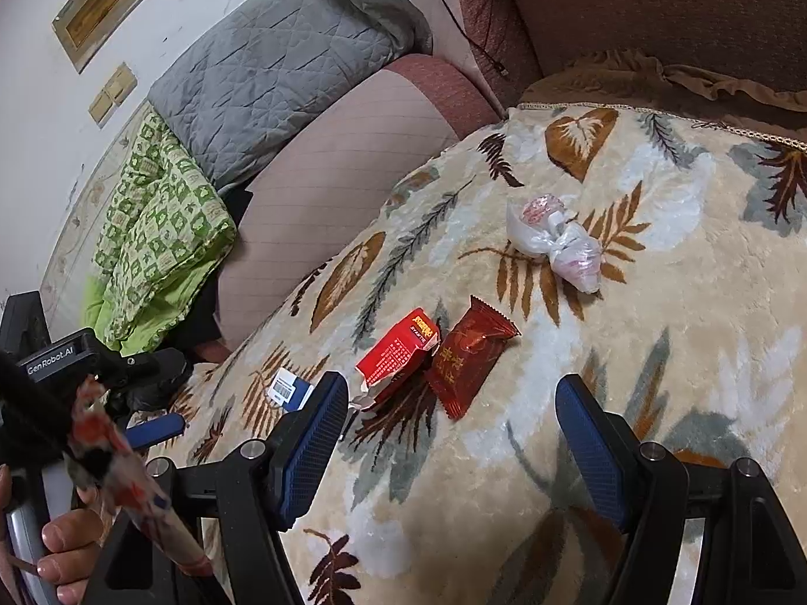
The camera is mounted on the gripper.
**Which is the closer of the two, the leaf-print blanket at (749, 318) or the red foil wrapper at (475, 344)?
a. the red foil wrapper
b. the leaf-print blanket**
b

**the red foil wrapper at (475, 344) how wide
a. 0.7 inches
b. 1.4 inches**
b

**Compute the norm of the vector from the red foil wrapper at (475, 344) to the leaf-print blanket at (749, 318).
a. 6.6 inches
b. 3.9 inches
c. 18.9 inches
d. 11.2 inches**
a

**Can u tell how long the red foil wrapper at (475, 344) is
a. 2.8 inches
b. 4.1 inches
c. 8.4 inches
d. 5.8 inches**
a

